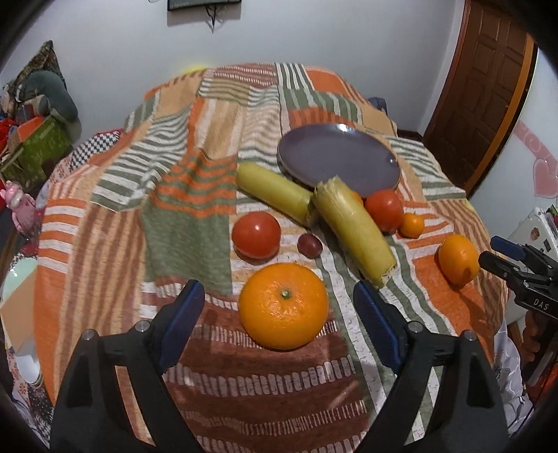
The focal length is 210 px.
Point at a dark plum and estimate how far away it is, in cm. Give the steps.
Pixel: (309, 246)
Edge pixels: (298, 238), (320, 253)
Size in the image = √((320 - 298)² + (253 - 238)²) = 27 px
Physical size ≈ 2.6 cm
Distance from the camera = focal length · physical size / size in the image = 210 · 2.6 / 27 = 20.2 cm
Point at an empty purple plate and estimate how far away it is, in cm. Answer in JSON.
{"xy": [335, 157], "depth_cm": 32.3}
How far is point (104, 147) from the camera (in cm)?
54.0
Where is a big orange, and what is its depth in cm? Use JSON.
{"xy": [284, 307], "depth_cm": 13.1}
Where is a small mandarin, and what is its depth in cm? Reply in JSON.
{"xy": [412, 225], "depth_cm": 21.8}
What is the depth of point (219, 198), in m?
0.255
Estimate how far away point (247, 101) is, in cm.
43.1
